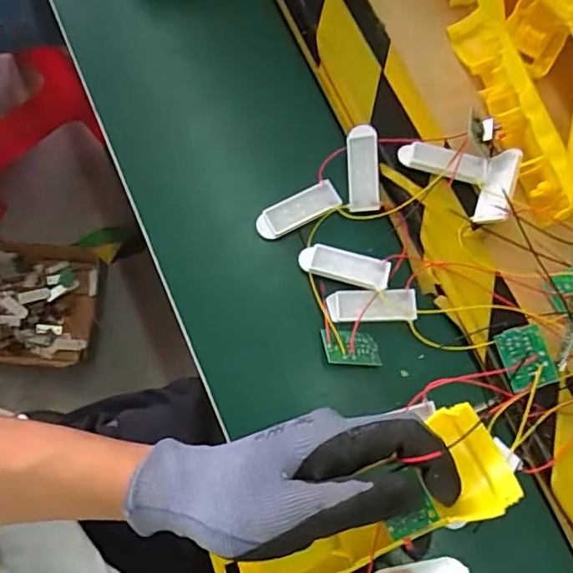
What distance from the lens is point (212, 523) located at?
0.871ft

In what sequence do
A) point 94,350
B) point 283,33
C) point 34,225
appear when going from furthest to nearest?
point 34,225
point 94,350
point 283,33

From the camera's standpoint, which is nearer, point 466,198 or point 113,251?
point 466,198

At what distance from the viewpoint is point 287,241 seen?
0.37 metres

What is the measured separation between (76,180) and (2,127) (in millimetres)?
223

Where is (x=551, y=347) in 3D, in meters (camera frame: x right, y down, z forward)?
(0.159, 0.036, 0.332)

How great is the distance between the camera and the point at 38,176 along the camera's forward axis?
117.0cm

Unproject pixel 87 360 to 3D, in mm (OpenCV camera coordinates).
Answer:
(-387, 144, 1079)

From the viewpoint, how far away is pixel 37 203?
120.0 centimetres

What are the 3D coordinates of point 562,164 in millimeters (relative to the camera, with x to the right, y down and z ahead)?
(160, -71, 322)

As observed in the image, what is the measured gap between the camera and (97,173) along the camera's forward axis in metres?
1.18

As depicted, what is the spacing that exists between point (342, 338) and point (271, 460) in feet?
0.33

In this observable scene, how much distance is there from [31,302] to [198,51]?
78.6 cm

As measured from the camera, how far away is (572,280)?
0.34 meters

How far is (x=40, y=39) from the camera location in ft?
2.43

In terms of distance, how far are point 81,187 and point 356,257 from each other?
38.78 inches

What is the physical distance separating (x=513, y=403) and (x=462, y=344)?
0.145 ft

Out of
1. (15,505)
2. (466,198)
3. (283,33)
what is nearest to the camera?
(15,505)

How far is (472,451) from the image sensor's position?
0.896 ft

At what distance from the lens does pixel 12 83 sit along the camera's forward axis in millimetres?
1212

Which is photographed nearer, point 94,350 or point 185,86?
point 185,86

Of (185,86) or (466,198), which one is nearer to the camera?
(466,198)

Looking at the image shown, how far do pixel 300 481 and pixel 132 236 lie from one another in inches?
37.77
